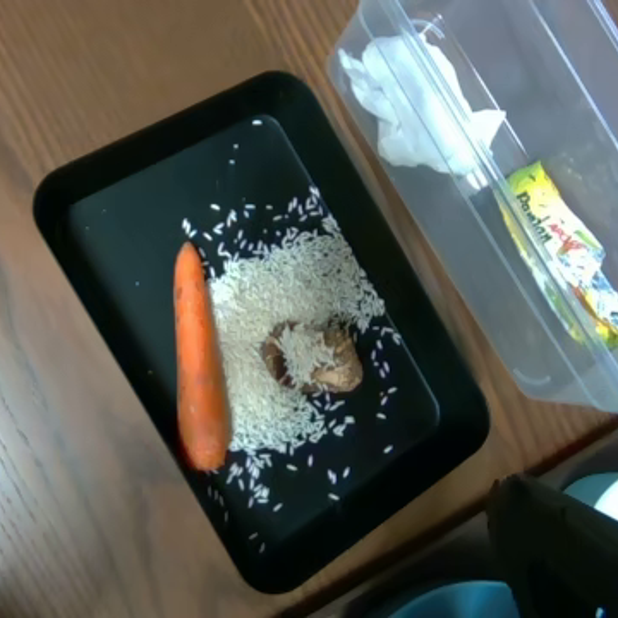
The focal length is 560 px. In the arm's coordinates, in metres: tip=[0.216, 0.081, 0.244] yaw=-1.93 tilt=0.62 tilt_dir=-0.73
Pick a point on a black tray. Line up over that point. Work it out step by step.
Black tray: pixel (105, 241)
Spot straight below the gripper: (123, 411)
Error right in the image ≈ -0.014 m
Error up in the image ≈ 0.104 m
Image right, in the arm's axes = (cos(yaw), sin(yaw)) = (cos(-1.93), sin(-1.93)) = (-0.352, -0.936)
Image up, in the arm's axes = (-sin(yaw), cos(yaw)) = (0.936, -0.352)
Move = error right * image right + error up * image up = -0.014 * (-0.352, -0.936) + 0.104 * (0.936, -0.352) = (0.102, -0.024) m
Goal = tip + move = (0.216, 0.081) + (0.102, -0.024) = (0.318, 0.057) m
Distance to move = sqrt(0.102^2 + (-0.024)^2) = 0.105 m
Lined up to begin with (within 0.02 m)? 0.105 >= 0.02, so no
